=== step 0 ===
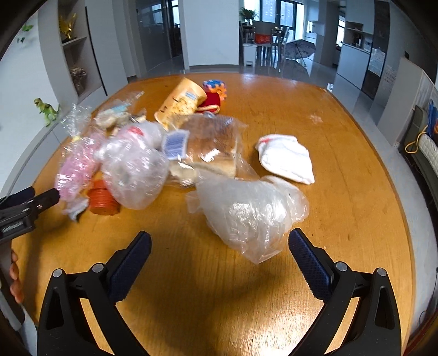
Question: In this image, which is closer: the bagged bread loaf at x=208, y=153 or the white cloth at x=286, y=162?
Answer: The bagged bread loaf, it seems.

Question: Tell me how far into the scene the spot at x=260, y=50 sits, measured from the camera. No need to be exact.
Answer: Roughly 220 cm from the viewpoint.

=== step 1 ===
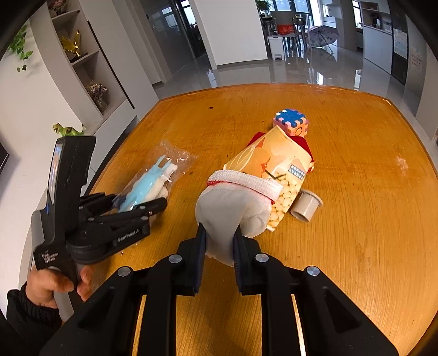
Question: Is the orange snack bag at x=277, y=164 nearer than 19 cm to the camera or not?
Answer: Yes

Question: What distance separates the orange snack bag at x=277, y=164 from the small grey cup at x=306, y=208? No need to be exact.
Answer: Just about 5 cm.

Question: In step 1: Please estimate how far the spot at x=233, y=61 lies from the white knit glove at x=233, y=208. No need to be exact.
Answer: Roughly 243 cm.

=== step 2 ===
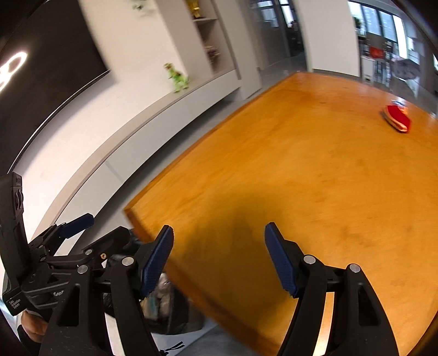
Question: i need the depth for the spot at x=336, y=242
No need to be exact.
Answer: I'd estimate 13 cm.

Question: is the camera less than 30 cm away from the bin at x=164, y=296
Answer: No

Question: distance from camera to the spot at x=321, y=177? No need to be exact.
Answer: About 18 cm from the camera.

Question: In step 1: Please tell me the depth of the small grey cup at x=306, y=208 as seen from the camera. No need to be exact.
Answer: Around 14 cm.

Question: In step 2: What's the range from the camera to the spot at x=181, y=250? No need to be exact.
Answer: It's roughly 18 cm from the lens.

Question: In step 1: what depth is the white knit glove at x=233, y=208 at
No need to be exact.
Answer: Approximately 11 cm.

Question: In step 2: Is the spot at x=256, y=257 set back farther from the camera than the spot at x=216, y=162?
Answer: No

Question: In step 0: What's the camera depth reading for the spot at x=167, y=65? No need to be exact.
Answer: 238 cm from the camera.

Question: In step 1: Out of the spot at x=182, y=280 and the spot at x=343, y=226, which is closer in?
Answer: Looks like the spot at x=182, y=280.

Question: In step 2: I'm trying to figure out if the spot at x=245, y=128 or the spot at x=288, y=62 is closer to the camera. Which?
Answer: The spot at x=245, y=128, it seems.

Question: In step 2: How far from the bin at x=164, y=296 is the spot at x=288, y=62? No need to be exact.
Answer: About 362 cm apart.

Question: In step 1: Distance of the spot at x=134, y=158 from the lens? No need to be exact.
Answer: 31 cm or so.

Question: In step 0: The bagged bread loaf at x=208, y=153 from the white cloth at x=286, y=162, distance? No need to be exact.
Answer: About 9 cm.

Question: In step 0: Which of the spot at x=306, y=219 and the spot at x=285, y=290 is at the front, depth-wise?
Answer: The spot at x=285, y=290 is closest.

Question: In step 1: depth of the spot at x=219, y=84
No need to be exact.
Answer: The camera is 152 cm from the spot at x=219, y=84.

